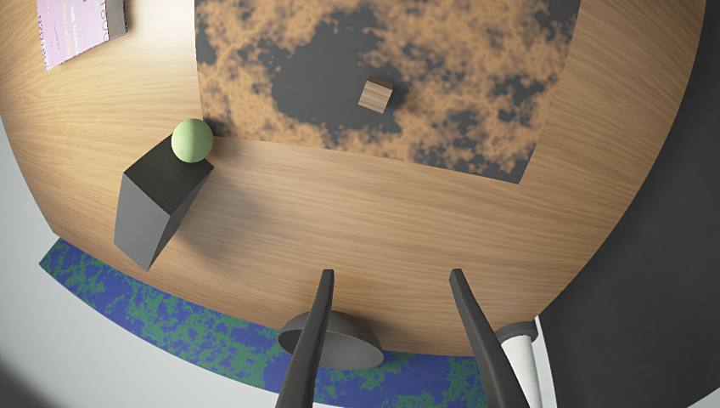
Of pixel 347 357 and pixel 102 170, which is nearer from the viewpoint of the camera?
pixel 102 170

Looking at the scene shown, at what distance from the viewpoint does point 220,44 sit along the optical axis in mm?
190

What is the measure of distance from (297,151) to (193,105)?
0.120 m

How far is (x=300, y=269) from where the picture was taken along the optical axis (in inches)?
14.16

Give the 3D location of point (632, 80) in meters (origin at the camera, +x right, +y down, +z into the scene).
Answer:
(0.253, -0.115, 0.149)

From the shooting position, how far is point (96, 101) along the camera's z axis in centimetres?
22.8

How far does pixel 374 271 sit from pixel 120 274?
0.714 metres

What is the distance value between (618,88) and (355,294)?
1.325 feet

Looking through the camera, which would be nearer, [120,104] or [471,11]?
[471,11]

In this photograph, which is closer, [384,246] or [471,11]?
[471,11]

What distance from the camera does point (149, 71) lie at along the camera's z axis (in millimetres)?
206

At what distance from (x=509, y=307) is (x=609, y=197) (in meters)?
0.225

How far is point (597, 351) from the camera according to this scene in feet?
1.141

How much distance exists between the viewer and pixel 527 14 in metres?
0.147

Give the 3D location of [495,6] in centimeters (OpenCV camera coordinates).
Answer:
(9.9, -14.4, 15.0)

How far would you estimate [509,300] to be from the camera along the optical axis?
356 mm

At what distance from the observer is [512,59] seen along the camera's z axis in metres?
0.172
